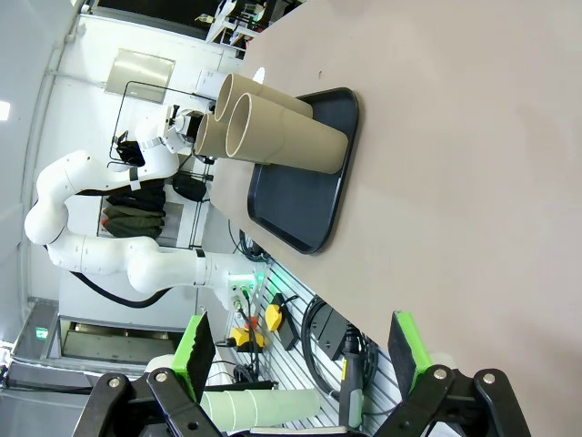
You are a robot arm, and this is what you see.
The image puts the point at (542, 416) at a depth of 17.9 centimeters.
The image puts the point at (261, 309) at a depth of 96.6 centimeters.
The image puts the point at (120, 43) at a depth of 334.9 centimeters.
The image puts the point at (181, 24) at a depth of 364.9 centimeters.
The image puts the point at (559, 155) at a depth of 20.4 centimeters.
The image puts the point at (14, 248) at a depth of 298.9 centimeters.
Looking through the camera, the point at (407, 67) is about 37.1 centimeters away.
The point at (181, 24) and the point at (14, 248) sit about 359.5 centimeters from each other.
